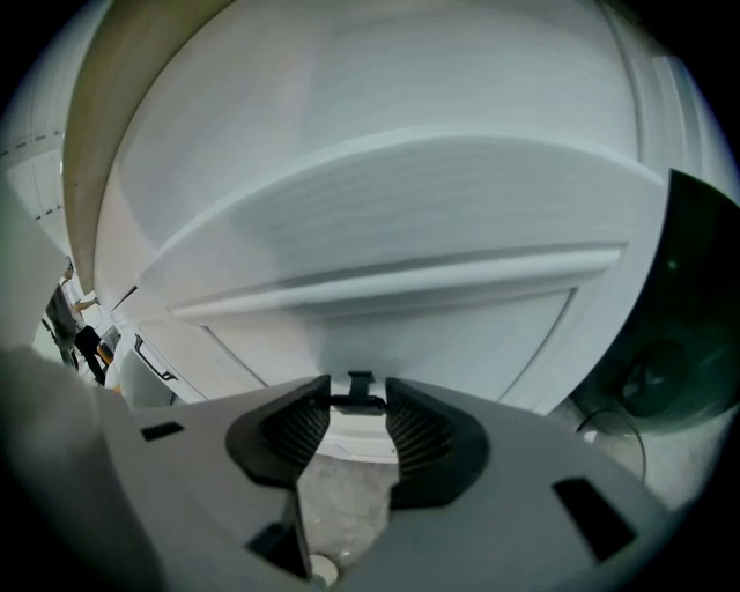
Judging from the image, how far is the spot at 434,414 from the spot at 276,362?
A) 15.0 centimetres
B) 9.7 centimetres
B
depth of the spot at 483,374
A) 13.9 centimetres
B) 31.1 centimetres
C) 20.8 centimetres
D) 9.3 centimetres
D
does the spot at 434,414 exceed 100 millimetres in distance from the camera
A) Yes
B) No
B
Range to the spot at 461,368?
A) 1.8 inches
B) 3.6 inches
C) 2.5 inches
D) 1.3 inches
B
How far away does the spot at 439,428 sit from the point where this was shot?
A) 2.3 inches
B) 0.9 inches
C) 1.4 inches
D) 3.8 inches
A
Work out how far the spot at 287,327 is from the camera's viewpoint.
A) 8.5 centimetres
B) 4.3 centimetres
A
